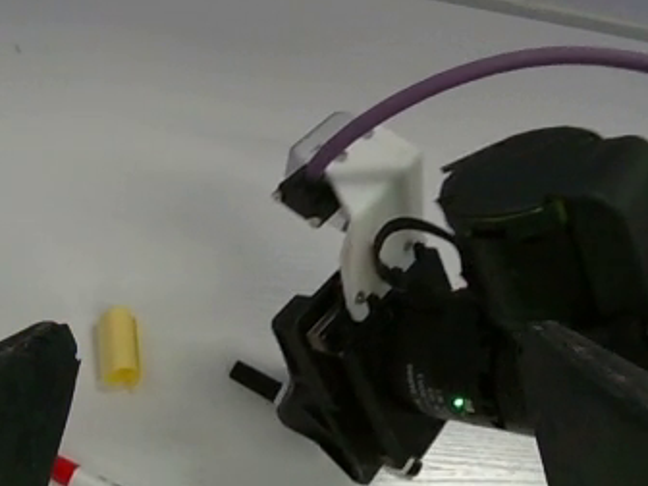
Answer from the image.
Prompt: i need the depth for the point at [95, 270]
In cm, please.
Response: Roughly 44.7 cm from the viewpoint.

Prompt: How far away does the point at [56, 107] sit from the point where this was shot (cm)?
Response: Depth: 50.2 cm.

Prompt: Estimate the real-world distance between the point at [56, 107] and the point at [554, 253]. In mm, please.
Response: Looks like 376 mm.

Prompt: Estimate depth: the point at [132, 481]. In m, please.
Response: Looks like 0.389 m.

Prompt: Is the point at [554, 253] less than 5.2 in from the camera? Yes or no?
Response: No.

